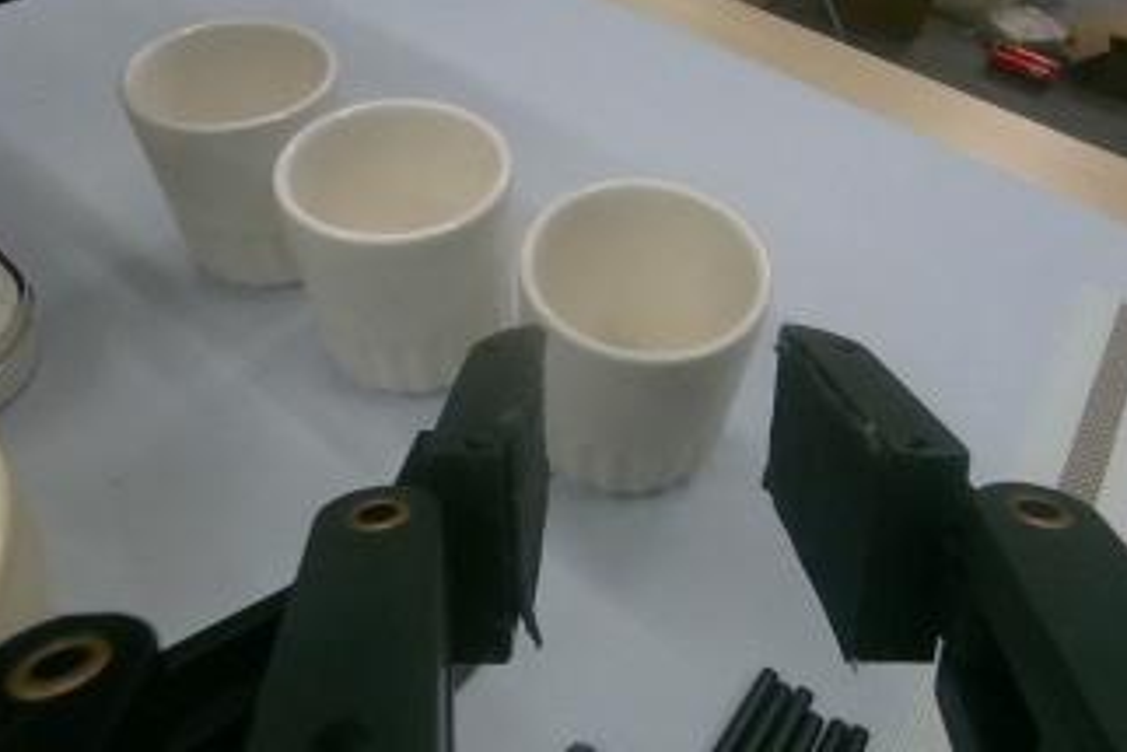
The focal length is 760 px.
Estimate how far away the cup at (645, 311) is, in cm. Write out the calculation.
Actual size ≈ 8.6 cm
Edges: (645, 180), (645, 491)
Size in the image = 491 - 180 = 311 px
Distance from the camera = focal length * actual size / size in the image = 760 * 8.6 / 311 = 21.0 cm
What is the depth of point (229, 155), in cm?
21.5
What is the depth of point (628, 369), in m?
0.17
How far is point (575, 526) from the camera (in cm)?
21.4
